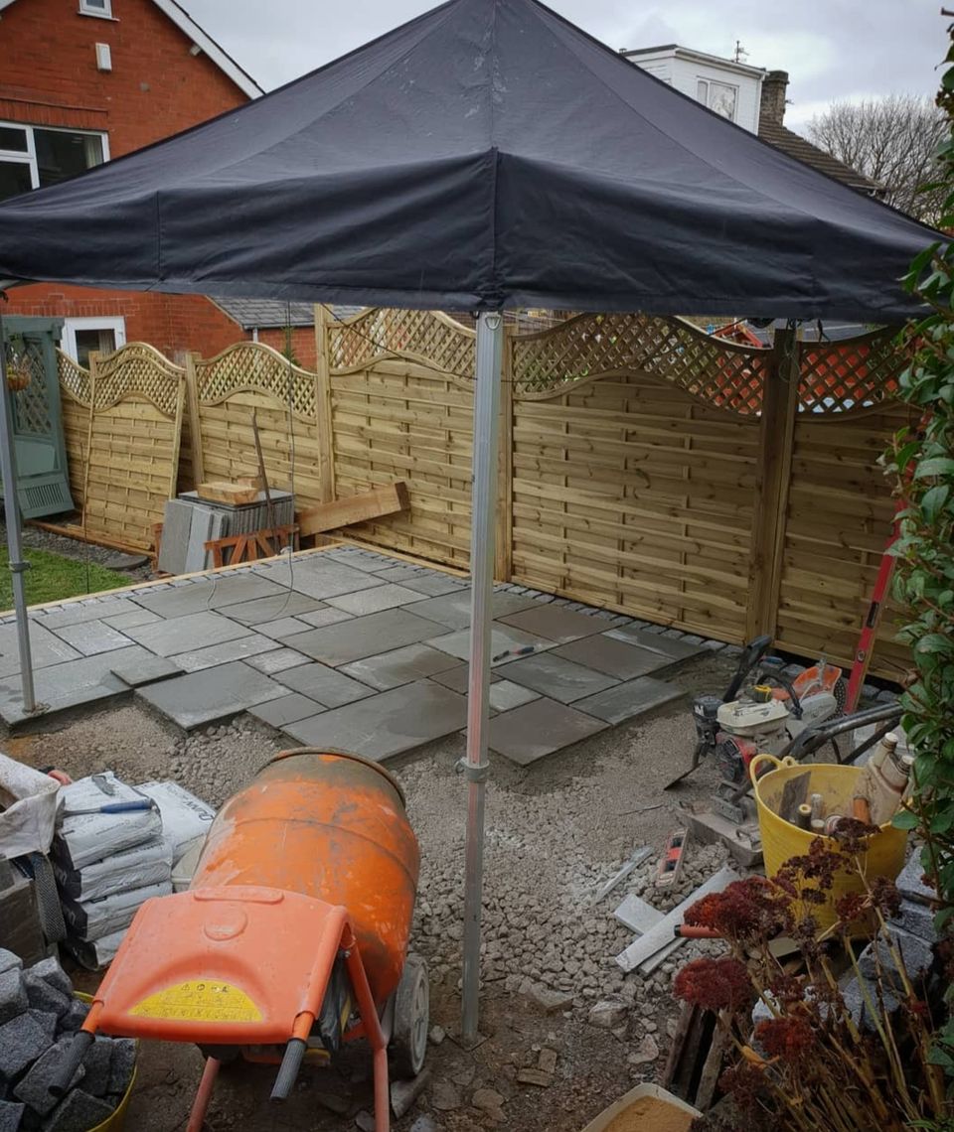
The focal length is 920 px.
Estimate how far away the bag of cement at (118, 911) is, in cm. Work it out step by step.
Edges: (64, 916), (171, 892)
Physical span ≈ 35.5 cm
Span in the image = sqrt((171 - 64)^2 + (916 - 892)^2) = 110 px
Depth = focal length * physical span / span in the image = 920 * 35.5 / 110 = 296.9 cm
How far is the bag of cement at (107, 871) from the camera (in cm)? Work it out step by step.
Edges: (60, 889), (173, 858)
Physical span ≈ 38.2 cm
Span in the image = sqrt((173 - 60)^2 + (889 - 858)^2) = 117 px
Depth = focal length * physical span / span in the image = 920 * 38.2 / 117 = 300.4 cm
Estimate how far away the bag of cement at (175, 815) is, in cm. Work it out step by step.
Edges: (142, 784), (181, 858)
Physical span ≈ 31.5 cm
Span in the image = sqrt((181 - 142)^2 + (858 - 784)^2) = 84 px
Depth = focal length * physical span / span in the image = 920 * 31.5 / 84 = 345.0 cm
